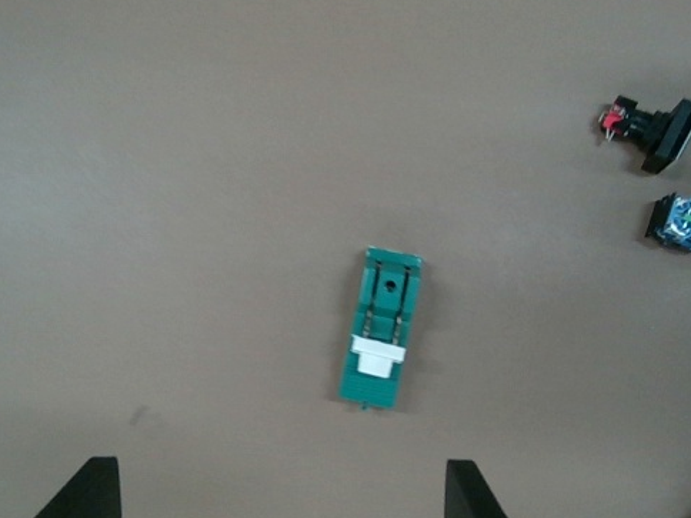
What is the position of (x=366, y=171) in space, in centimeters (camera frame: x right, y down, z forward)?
(1.7, -7.3, 47.0)

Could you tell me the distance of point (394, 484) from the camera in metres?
0.443

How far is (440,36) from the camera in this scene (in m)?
0.482

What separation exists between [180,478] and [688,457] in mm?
410

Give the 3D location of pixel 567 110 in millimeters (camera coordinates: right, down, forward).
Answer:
(185, -124, 476)

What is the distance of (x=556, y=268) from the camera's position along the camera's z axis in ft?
1.516

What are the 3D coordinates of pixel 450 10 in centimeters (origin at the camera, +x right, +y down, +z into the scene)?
(8.9, -21.2, 48.5)

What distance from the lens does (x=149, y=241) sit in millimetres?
463

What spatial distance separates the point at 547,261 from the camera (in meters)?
0.463

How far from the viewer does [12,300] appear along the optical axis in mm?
457

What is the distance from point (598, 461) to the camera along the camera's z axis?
0.445 m

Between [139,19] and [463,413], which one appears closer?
[463,413]

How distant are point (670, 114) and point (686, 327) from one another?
0.170 m

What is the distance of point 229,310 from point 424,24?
11.59 inches

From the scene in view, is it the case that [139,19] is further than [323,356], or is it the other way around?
[139,19]

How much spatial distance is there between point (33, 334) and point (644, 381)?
508 millimetres

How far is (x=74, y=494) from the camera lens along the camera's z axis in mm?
122

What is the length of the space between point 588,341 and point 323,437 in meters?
0.230

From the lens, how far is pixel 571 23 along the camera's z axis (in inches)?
19.03

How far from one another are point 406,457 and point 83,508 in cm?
35.6

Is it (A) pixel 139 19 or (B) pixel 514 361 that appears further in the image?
(A) pixel 139 19
